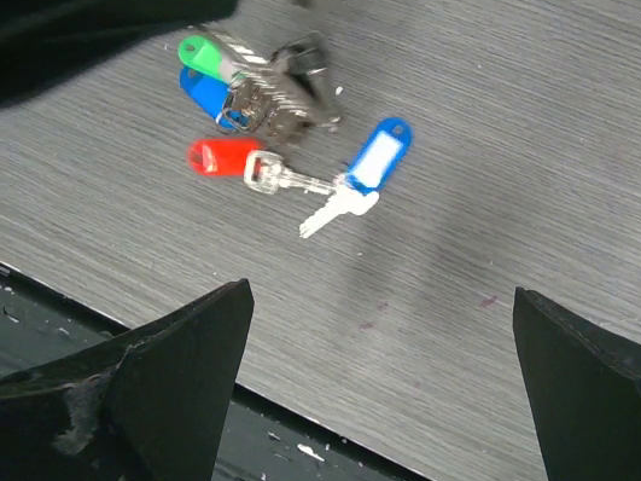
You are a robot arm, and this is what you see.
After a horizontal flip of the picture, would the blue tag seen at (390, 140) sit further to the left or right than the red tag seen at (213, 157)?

left

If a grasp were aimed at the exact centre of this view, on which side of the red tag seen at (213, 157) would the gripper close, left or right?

right

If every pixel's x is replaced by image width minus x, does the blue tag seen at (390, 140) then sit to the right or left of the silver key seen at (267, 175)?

left

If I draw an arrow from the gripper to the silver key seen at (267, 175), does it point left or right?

left

